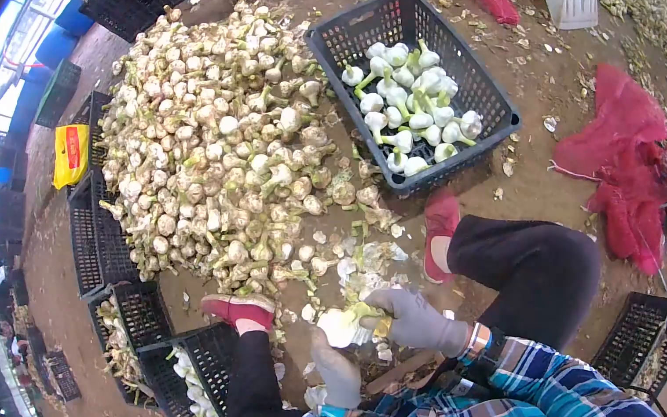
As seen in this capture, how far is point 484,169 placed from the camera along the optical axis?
63.7 cm

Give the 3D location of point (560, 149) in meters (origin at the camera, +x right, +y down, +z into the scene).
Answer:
(0.661, -0.190, 0.578)

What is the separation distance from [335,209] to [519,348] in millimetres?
552

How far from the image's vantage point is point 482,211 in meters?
0.63

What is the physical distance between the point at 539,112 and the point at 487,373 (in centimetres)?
74.9

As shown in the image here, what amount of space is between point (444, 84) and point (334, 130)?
321 millimetres

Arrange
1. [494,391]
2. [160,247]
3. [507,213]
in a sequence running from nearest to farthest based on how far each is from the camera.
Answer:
[494,391], [507,213], [160,247]

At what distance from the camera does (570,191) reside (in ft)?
1.88

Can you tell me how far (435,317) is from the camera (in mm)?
308

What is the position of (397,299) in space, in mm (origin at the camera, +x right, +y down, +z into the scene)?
(79, 114, 319)

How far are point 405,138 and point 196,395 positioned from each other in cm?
104.2

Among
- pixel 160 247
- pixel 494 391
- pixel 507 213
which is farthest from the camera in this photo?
pixel 160 247

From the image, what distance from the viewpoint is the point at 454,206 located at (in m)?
0.63

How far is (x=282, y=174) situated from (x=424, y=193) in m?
0.36

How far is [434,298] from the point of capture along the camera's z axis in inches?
25.31

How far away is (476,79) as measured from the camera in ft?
1.58

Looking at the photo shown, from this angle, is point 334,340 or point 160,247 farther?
point 160,247

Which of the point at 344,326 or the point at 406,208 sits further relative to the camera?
the point at 406,208

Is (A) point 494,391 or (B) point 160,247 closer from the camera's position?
(A) point 494,391

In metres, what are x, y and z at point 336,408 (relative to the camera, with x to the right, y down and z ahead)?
(-0.002, 0.286, 0.313)

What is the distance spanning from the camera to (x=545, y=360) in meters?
0.23

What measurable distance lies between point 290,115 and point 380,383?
75.3cm

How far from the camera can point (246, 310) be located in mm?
690
